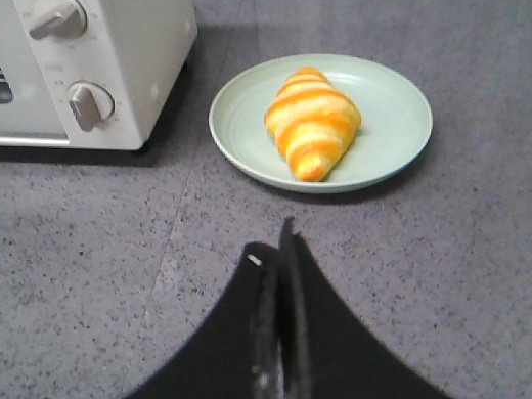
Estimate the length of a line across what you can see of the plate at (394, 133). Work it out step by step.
Actual size ≈ 19.2 cm
Edges: (209, 123), (432, 123)
Apparent size = 432 - 209 = 223 px
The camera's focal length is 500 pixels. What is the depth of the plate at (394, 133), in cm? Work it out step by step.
Depth = focal length · actual size / apparent size = 500 · 19.2 / 223 = 43.0 cm
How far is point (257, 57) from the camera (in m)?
0.58
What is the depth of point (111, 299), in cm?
34.4
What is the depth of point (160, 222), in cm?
39.5
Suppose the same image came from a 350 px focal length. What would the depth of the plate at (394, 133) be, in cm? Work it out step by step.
Depth = focal length · actual size / apparent size = 350 · 19.2 / 223 = 30.1 cm
